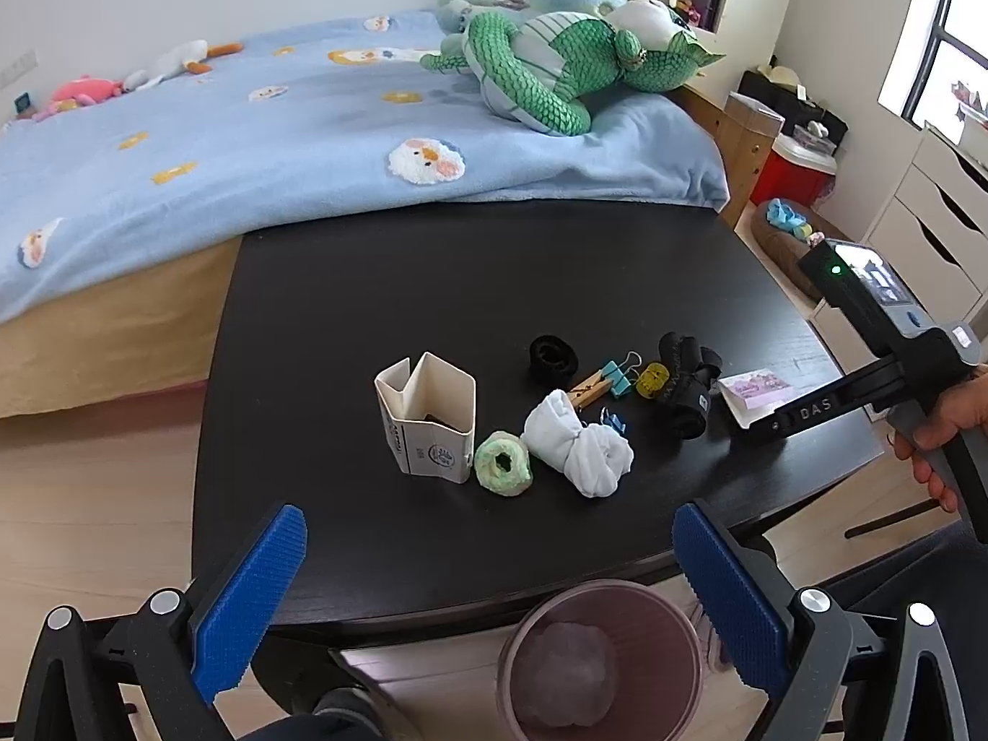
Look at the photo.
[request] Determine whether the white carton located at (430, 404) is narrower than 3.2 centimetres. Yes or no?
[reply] No.
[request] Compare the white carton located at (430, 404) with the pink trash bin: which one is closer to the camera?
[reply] white carton
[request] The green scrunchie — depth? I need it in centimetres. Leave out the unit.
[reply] 27
